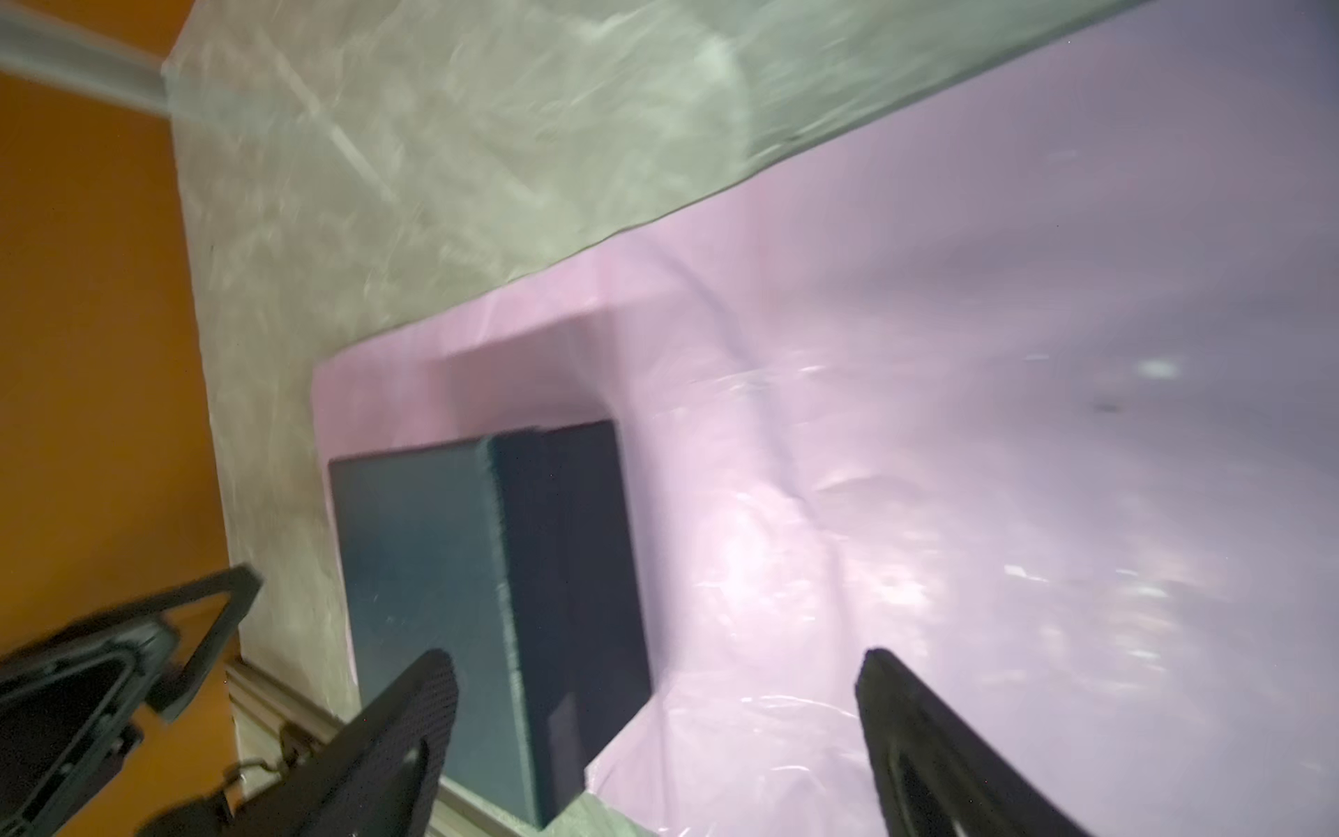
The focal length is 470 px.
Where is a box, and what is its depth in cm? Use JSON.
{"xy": [420, 566], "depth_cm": 19.1}
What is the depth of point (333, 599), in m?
0.427
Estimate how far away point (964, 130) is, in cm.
14.2
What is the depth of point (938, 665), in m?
0.158
